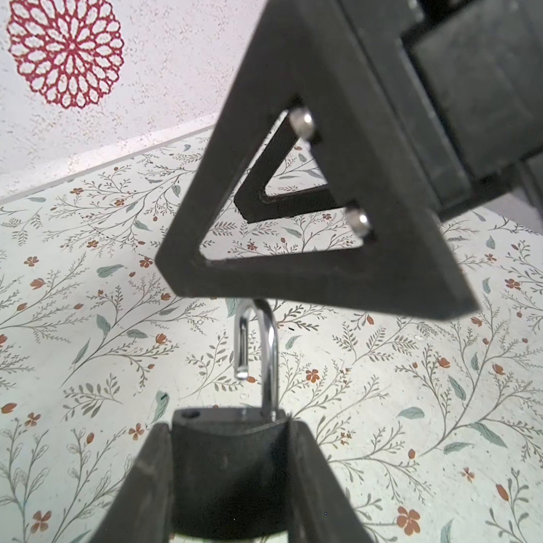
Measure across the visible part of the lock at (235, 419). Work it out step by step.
Physical span ≈ 3.1 cm
Edge pixels: (172, 419), (289, 419)
Apparent span = 289 - 172 = 117 px
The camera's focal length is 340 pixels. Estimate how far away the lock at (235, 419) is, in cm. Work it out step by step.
Depth = focal length * physical span / apparent span = 340 * 3.1 / 117 = 9.0 cm
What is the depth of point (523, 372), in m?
0.35
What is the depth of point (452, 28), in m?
0.05
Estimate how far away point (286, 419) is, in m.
0.09
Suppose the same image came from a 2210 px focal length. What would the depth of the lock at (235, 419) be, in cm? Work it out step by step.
Depth = focal length * physical span / apparent span = 2210 * 3.1 / 117 = 58.6 cm
